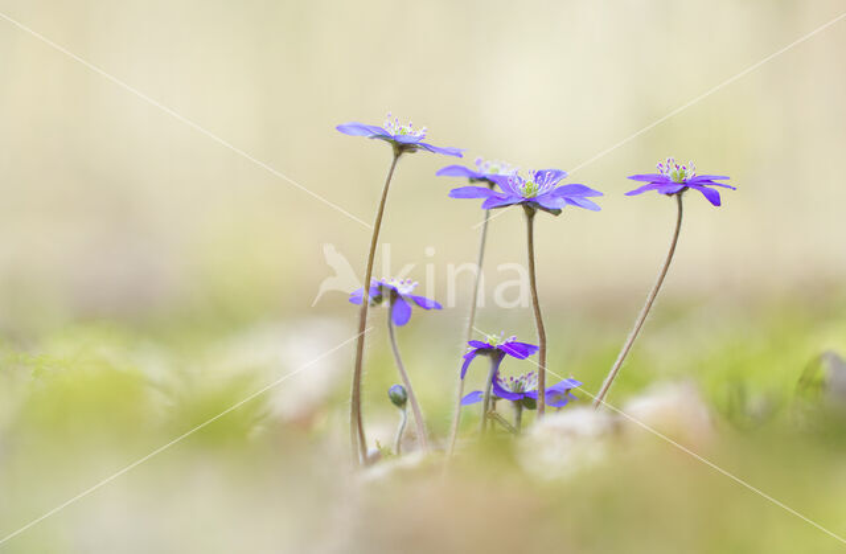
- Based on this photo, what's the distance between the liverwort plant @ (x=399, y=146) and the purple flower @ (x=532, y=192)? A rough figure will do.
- 3 centimeters
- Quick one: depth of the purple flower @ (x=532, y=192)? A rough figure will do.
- 19 centimeters
